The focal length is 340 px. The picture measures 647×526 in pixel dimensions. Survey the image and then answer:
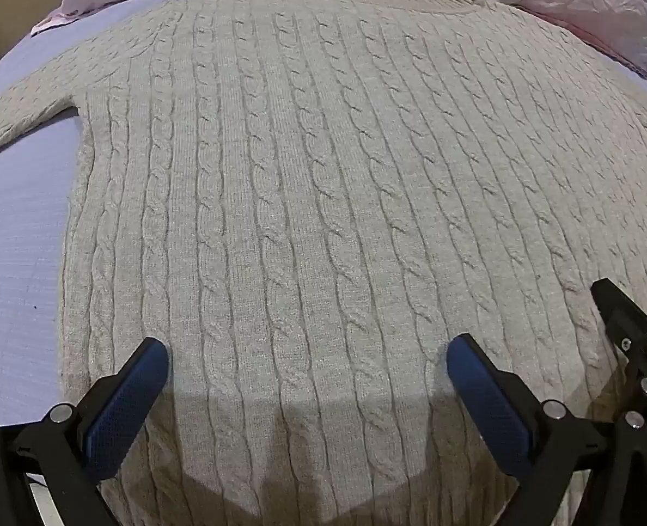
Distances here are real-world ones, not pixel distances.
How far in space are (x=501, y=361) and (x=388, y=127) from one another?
0.383 ft

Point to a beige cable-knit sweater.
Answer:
[310, 175]

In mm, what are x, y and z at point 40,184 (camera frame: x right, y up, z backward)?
(-167, 44, -142)

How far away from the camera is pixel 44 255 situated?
12.6cm

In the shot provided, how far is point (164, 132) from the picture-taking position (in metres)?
0.15

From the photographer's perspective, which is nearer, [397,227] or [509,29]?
[397,227]

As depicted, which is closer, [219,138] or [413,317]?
[413,317]

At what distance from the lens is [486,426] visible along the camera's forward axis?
3.16 inches

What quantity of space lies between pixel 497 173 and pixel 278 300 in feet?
0.39

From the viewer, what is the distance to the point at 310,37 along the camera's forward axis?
0.19 meters

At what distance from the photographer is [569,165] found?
15.3 cm

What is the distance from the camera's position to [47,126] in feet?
0.53

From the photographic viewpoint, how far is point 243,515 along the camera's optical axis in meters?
0.09

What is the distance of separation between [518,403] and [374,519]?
0.209 feet

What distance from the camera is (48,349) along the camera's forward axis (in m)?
0.11

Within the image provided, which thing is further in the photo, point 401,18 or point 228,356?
point 401,18

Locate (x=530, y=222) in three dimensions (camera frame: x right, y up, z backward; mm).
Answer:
(97, 17, -134)

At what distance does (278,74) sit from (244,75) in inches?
0.76
